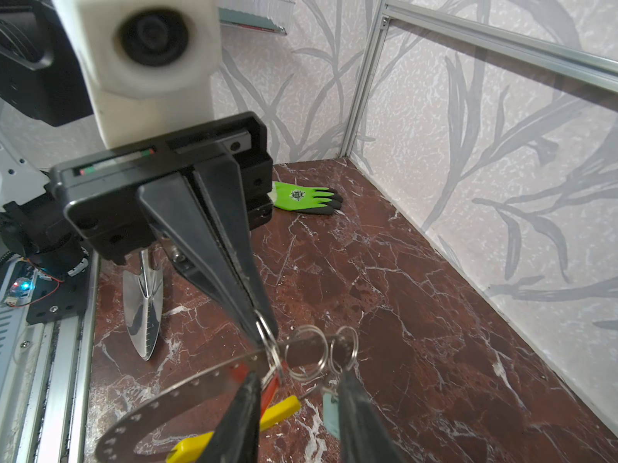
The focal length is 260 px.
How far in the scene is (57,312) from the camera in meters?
0.379

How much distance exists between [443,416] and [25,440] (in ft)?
1.780

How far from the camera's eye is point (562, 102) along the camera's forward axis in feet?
1.490

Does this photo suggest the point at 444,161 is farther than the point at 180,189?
Yes

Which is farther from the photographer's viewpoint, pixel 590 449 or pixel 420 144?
pixel 420 144

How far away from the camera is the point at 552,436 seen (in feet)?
1.338

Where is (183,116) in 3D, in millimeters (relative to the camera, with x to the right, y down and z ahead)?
(-63, -54, 128)

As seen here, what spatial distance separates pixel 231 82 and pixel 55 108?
0.580m

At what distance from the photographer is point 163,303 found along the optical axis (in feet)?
1.414

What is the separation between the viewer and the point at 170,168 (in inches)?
4.48

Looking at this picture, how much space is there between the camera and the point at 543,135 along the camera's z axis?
0.482 meters

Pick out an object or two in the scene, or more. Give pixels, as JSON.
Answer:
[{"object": "mint-tagged key", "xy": [331, 413]}, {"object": "keyring", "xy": [325, 355]}]

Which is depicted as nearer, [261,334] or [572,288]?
[261,334]

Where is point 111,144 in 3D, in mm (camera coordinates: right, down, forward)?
(-90, -37, 115)

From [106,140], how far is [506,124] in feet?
2.124

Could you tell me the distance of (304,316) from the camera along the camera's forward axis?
46.4 centimetres

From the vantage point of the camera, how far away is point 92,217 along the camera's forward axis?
105mm

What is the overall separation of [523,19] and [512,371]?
0.576 m
